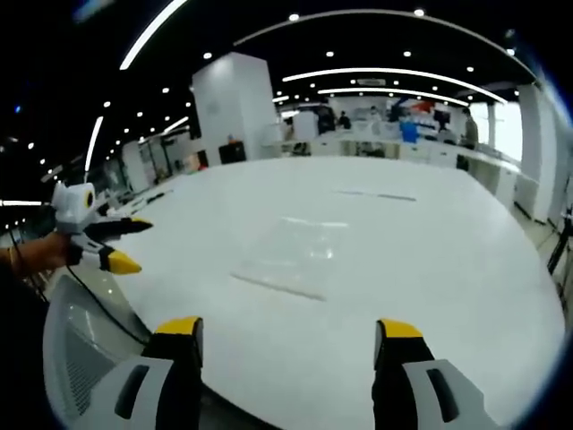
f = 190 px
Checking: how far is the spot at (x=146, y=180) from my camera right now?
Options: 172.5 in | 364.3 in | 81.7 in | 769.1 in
172.5 in
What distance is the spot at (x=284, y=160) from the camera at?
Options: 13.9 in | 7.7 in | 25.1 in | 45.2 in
45.2 in
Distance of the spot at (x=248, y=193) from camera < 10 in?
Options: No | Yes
No
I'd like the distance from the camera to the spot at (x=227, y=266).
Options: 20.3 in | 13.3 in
13.3 in
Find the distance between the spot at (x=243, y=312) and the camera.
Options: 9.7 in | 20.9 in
9.7 in
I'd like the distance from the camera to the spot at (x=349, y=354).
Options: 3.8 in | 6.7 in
6.7 in
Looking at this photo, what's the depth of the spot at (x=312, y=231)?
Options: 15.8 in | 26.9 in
15.8 in
